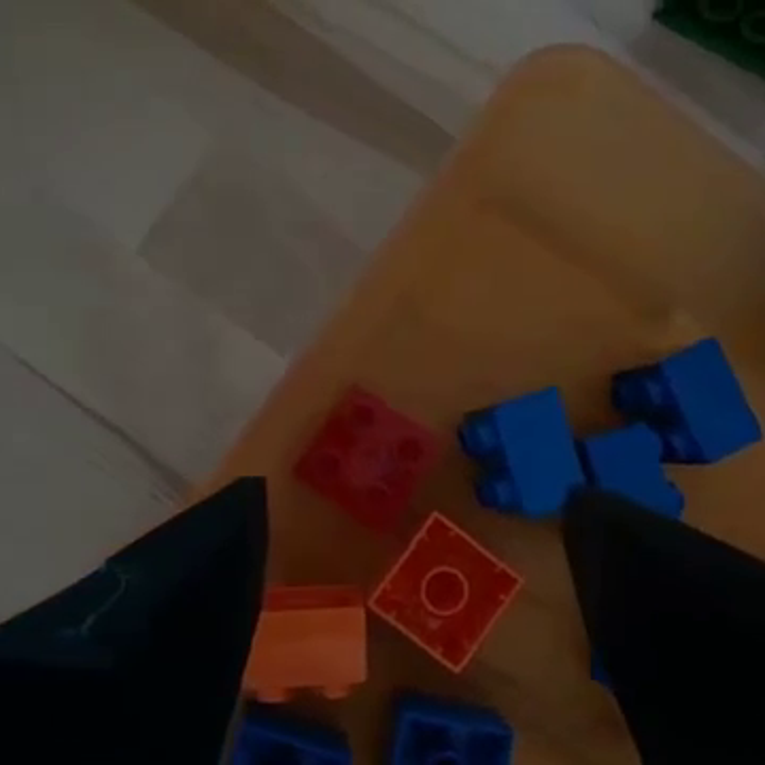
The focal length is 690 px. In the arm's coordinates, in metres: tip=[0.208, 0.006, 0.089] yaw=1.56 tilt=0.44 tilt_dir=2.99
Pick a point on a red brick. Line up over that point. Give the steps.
Red brick: at (368, 455)
Where the gripper would land: (376, 473)
Offset right in the picture ~ -0.002 m
Offset up in the picture ~ 0.005 m
Picture right, in the arm's axes = (cos(yaw), sin(yaw)) = (cos(1.56), sin(1.56)) = (0.011, 1.000)
Picture up, in the arm's axes = (-sin(yaw), cos(yaw)) = (-1.000, 0.011)
Move = offset right * picture right + offset up * picture up = -0.002 * (0.011, 1.000) + 0.005 * (-1.000, 0.011) = (-0.005, -0.002) m
New position = tip + move = (0.208, 0.006) + (-0.005, -0.002) = (0.203, 0.004) m
Length of the move = sqrt((-0.005)**2 + (-0.002)**2) = 0.005 m
Lined up before moving (within 0.02 m)? 0.005 < 0.02, so yes
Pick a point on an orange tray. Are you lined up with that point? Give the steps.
Orange tray: at (672, 234)
Where the gripper would land: (376, 473)
Offset right in the picture ~ 0.083 m
Offset up in the picture ~ 0.067 m
Picture right, in the arm's axes = (cos(yaw), sin(yaw)) = (cos(1.56), sin(1.56)) = (0.011, 1.000)
Picture up, in the arm's axes = (-sin(yaw), cos(yaw)) = (-1.000, 0.011)
Move = offset right * picture right + offset up * picture up = 0.083 * (0.011, 1.000) + 0.067 * (-1.000, 0.011) = (-0.066, 0.084) m
New position = tip + move = (0.208, 0.006) + (-0.066, 0.084) = (0.142, 0.090) m
Length of the move = sqrt((-0.066)**2 + 0.084**2) = 0.107 m
Lined up (within 0.02 m)? 0.107 >= 0.02, so no
